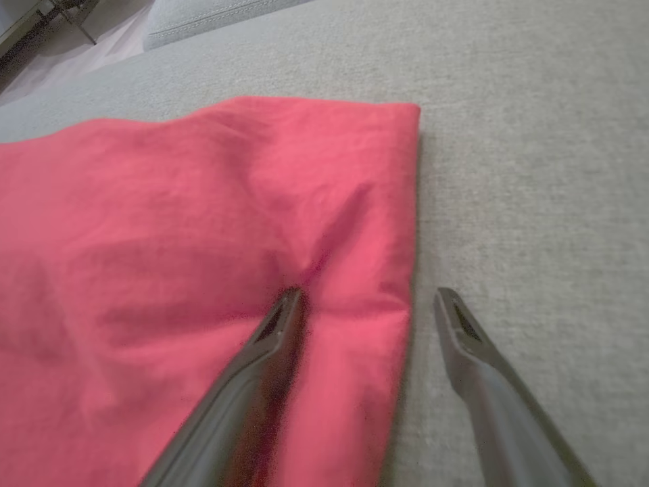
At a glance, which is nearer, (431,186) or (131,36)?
(431,186)

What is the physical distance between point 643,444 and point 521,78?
0.463 feet

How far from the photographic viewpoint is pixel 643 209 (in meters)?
0.093

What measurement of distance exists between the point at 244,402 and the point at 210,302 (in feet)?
0.122

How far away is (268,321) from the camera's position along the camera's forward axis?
94 mm

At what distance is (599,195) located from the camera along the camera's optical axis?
100mm

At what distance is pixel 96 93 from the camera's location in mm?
301

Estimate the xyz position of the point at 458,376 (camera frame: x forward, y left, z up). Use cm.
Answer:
(8.0, -3.4, -3.4)

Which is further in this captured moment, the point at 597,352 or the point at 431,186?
the point at 431,186

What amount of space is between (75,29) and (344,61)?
103.03 inches

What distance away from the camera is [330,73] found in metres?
0.190

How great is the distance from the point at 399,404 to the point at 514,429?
39mm

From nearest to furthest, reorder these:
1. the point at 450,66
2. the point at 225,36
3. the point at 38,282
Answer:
the point at 38,282 → the point at 450,66 → the point at 225,36

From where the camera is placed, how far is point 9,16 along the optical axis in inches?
76.28

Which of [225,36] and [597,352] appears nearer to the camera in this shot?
[597,352]

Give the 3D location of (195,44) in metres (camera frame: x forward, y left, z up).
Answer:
(0.295, 0.104, 0.162)

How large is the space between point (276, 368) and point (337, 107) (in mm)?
101

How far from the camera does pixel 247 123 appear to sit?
0.433 ft

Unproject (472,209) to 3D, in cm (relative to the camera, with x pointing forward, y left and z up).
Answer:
(11.3, -5.2, 1.2)

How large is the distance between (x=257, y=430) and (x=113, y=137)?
10.6 centimetres

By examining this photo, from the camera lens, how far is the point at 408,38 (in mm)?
187

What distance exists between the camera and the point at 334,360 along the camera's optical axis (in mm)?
92

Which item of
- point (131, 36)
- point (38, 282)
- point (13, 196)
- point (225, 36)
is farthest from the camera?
point (131, 36)
